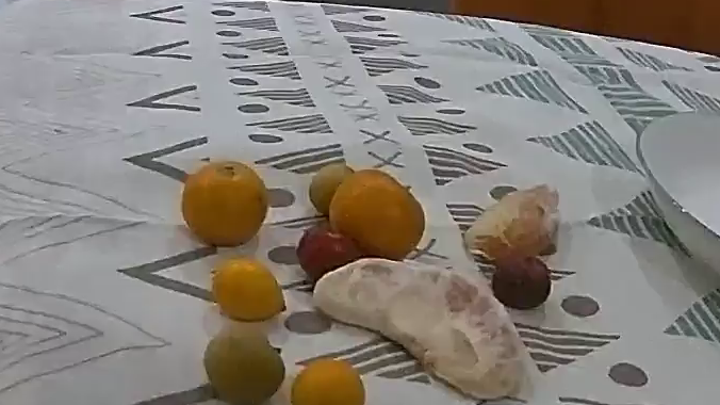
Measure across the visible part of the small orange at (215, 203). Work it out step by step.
Physical size ≈ 3.8 cm
Opposite edges: (181, 203), (267, 203)
Size in pixels = 267 - 181 = 86 px
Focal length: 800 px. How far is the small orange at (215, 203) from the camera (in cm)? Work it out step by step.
Distance = focal length * physical size / size in pixels = 800 * 3.8 / 86 = 35.3 cm
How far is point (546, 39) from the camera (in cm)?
65.8
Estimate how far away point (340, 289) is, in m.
0.32
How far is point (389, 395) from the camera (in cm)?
28.4
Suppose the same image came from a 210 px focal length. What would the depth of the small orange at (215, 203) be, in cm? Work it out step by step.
Distance = focal length * physical size / size in pixels = 210 * 3.8 / 86 = 9.3 cm
